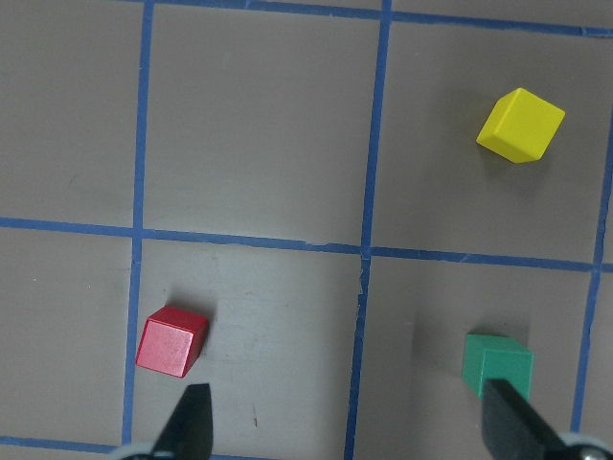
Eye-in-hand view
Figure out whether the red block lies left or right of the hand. Left for the red block.
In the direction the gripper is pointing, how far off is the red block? About 10.0 inches.
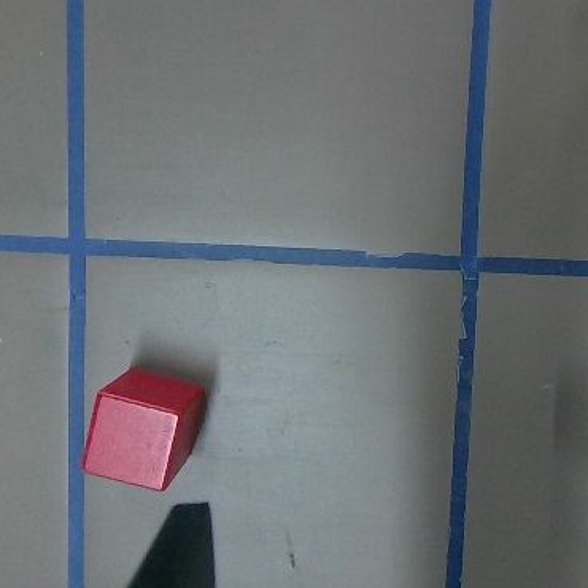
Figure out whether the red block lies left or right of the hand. Left for the red block.
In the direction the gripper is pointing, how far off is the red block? About 9.5 inches.
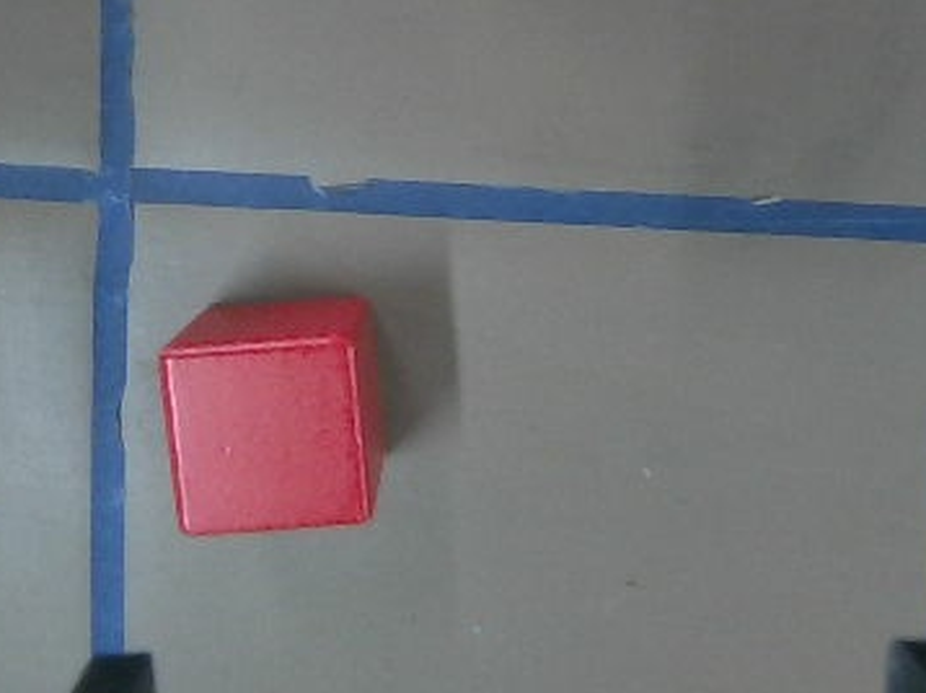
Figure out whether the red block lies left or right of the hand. Left for the red block.
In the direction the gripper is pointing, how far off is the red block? About 5.3 inches.
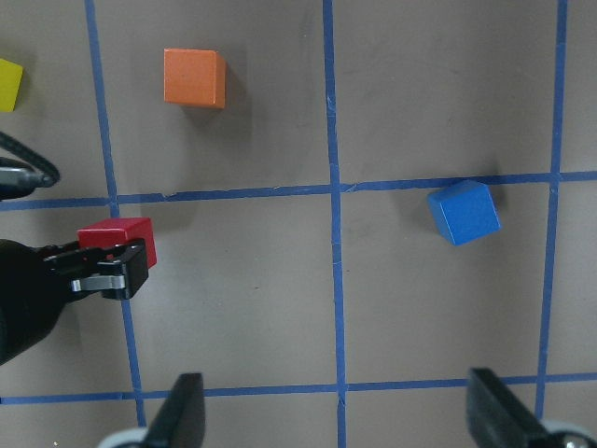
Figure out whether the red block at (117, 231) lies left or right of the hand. Left for the red block at (117, 231).
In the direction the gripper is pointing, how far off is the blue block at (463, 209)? About 10.6 inches.
